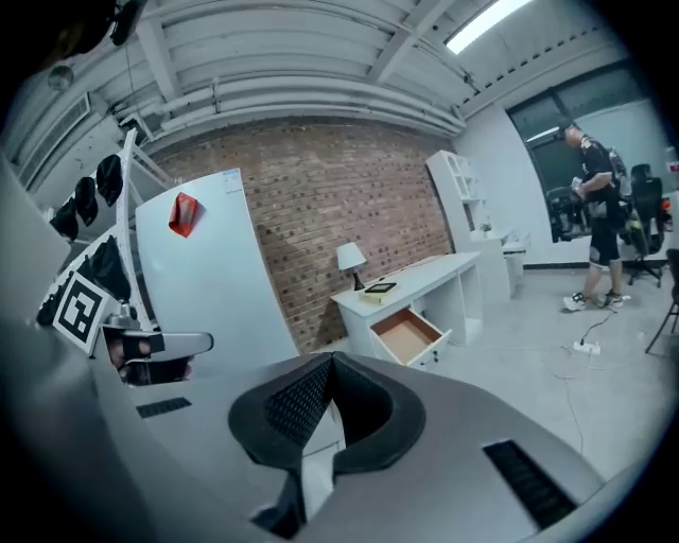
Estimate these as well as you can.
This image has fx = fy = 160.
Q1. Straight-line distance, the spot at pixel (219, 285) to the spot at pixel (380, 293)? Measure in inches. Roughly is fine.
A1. 29 inches

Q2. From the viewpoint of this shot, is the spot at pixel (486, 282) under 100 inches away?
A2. yes

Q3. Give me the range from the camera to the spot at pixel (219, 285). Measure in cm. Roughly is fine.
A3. 51 centimeters

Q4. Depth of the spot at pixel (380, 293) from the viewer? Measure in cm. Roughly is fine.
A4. 82 centimeters

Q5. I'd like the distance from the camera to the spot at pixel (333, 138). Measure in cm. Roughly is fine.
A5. 131 centimeters

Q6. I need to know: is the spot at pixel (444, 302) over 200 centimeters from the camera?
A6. no

